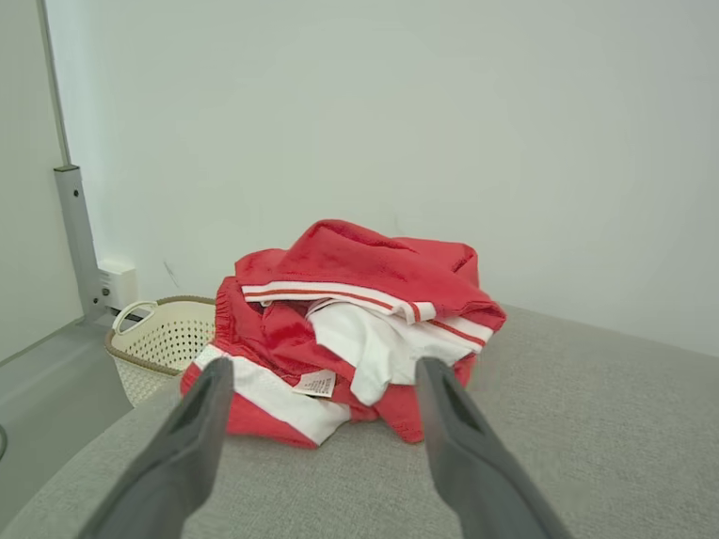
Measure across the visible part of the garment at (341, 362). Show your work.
Real size ≈ 14.8 cm
Edge pixels: (327, 436), (367, 230)
Size in the image = √((367 − 327)² + (436 − 230)²) = 210 px
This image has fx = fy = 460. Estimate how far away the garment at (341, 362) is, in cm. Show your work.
Depth = focal length × real size / size in the image = 460 × 14.8 / 210 = 32.4 cm
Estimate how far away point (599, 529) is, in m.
0.234
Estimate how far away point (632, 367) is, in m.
0.364
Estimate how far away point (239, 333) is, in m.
0.351
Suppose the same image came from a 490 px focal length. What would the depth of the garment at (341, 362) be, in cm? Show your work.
Depth = focal length × real size / size in the image = 490 × 14.8 / 210 = 34.5 cm
